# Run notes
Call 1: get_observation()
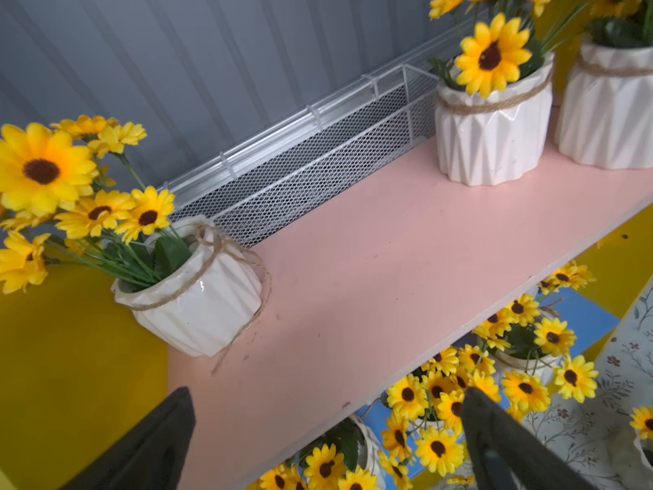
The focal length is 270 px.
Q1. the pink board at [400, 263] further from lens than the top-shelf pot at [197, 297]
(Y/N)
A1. Y

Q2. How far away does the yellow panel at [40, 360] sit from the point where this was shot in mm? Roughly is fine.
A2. 145mm

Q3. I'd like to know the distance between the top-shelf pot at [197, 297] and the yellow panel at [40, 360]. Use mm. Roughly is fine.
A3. 83mm

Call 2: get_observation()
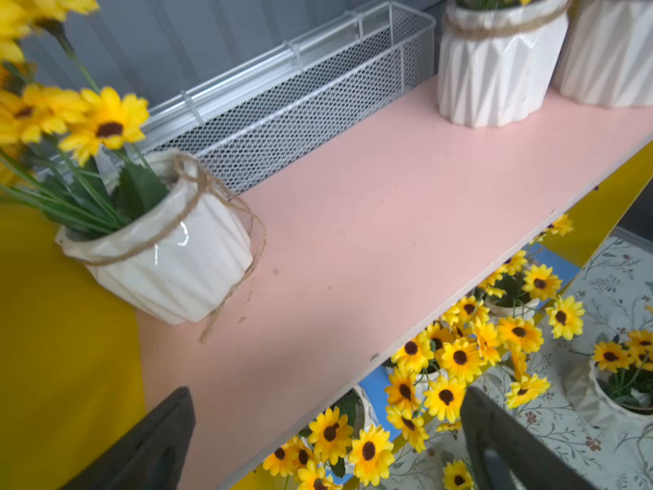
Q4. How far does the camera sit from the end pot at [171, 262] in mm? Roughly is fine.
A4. 157mm

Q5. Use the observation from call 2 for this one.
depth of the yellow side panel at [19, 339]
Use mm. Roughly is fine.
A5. 116mm

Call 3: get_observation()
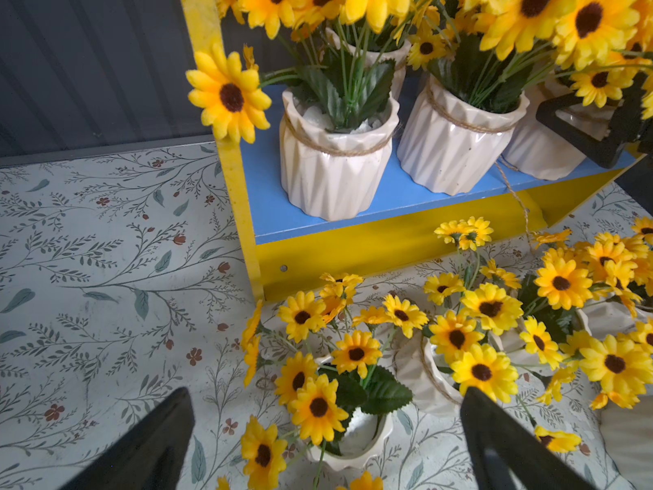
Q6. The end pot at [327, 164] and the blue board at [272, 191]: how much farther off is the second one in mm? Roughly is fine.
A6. 56mm

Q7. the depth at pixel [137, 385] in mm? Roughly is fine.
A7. 283mm

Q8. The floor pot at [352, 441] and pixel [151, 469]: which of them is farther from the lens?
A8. the floor pot at [352, 441]

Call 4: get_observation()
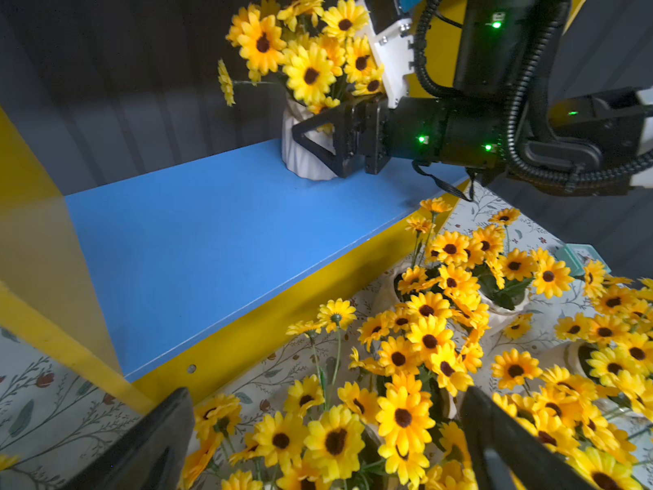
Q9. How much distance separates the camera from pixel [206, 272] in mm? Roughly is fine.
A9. 245mm

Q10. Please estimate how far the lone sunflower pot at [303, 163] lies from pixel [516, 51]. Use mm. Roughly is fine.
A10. 222mm

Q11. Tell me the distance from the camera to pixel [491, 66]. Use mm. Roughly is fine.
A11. 212mm

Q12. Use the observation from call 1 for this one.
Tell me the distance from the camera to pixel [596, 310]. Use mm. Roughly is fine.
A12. 399mm

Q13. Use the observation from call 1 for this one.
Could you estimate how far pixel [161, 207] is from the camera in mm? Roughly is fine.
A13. 171mm

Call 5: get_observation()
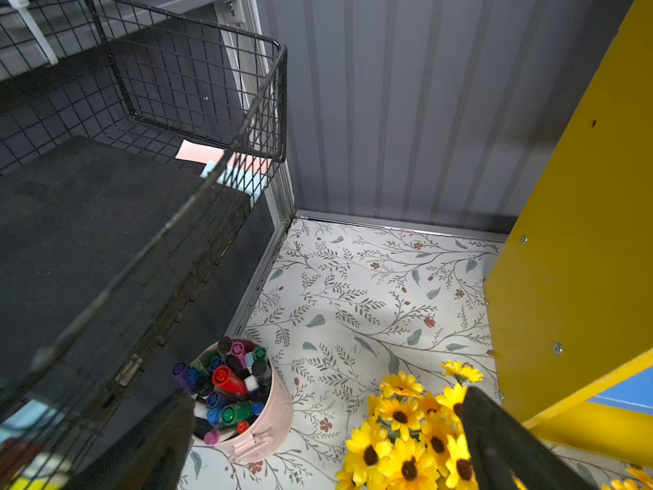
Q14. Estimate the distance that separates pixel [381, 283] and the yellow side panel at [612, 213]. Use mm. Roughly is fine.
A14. 305mm

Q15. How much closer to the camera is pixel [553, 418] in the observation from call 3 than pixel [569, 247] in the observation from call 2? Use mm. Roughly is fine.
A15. 96mm

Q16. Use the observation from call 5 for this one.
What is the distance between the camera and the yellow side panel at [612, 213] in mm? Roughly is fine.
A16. 198mm

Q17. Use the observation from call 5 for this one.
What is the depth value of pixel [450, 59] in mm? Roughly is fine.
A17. 376mm

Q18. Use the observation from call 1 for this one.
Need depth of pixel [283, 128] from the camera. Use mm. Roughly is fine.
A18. 384mm

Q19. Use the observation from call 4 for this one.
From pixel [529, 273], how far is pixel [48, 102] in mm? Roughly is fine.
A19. 584mm

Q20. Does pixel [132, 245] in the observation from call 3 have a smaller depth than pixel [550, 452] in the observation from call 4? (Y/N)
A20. N

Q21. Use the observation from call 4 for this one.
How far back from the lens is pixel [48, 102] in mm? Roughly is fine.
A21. 329mm

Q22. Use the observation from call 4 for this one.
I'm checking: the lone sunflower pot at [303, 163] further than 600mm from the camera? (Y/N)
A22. N

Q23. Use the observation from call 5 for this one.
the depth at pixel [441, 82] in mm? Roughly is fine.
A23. 397mm

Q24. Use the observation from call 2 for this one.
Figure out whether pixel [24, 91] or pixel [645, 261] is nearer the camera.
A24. pixel [24, 91]

